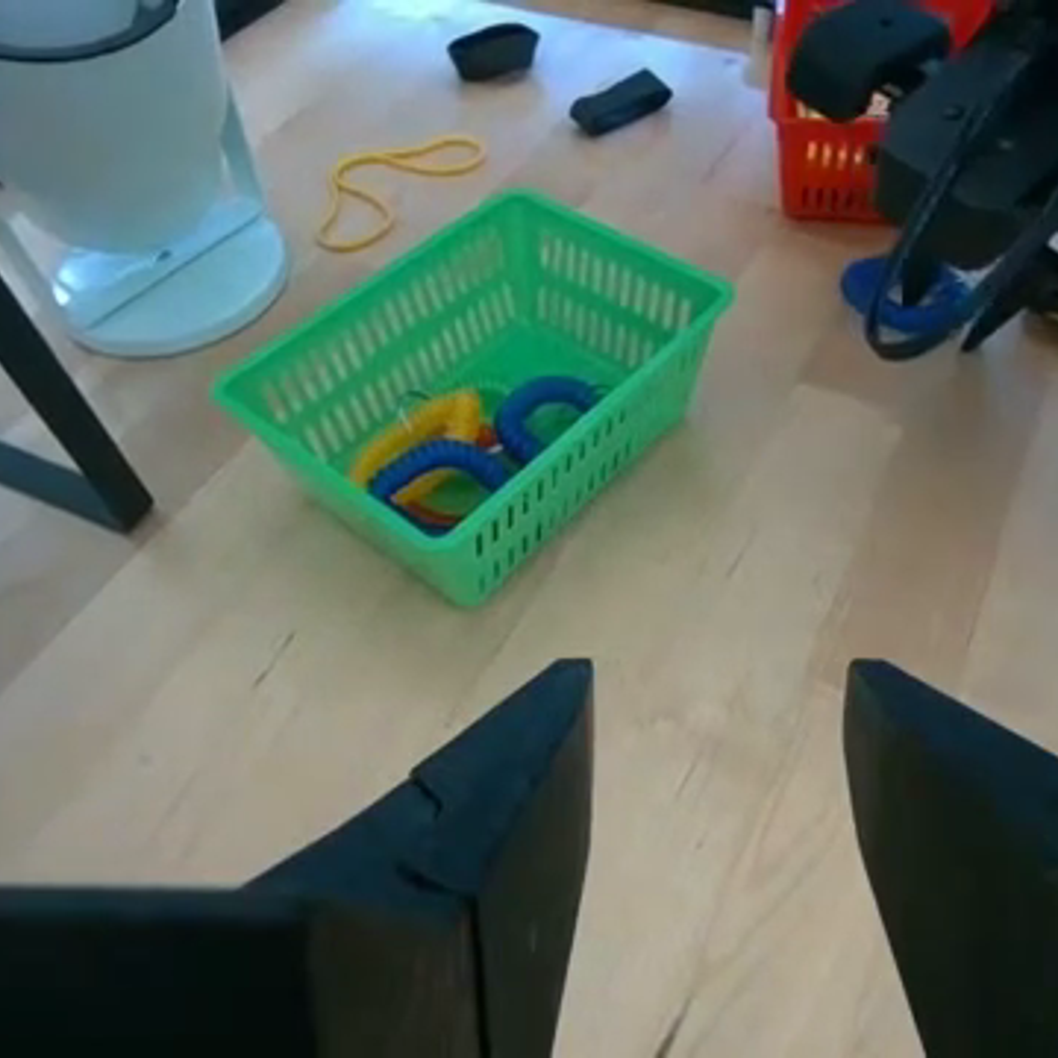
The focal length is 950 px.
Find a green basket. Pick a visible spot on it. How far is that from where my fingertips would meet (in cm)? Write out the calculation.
Where the fingertips would meet: pixel (716, 705), depth ~ 11.0 cm
Green basket: pixel (533, 295), depth ~ 40.3 cm
Ahead = object depth - fingertip depth = 40.3 - 11.0 = 29.3 cm
Right of the fingertips ~ -5.0 cm
Down from the fingertips ~ -12.2 cm
Total distance = sqrt(ahead**2 + right**2 + down**2) = sqrt(29.3**2 + (-5.0)**2 + (-12.2)**2) = 32.1 cm
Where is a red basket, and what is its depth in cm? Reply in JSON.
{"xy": [827, 151], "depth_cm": 43.3}
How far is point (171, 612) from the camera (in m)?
0.329
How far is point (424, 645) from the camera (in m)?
0.319
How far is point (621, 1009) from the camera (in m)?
0.249
